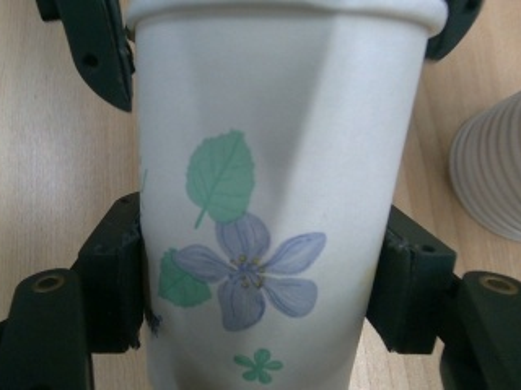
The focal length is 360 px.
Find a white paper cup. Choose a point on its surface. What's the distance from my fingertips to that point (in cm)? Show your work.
Where the fingertips would meet: at (243, 215), depth ~ 11.2 cm
White paper cup: at (505, 166), depth ~ 14.8 cm
Ahead = object depth - fingertip depth = 14.8 - 11.2 = 3.6 cm
Right of the fingertips ~ 11.3 cm
Down from the fingertips ~ -1.8 cm
Distance = sqrt(ahead**2 + right**2 + down**2) = sqrt(3.6**2 + 11.3**2 + (-1.8)**2) = 12.0 cm
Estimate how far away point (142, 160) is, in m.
0.072
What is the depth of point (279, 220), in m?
0.060
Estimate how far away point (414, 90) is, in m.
0.064
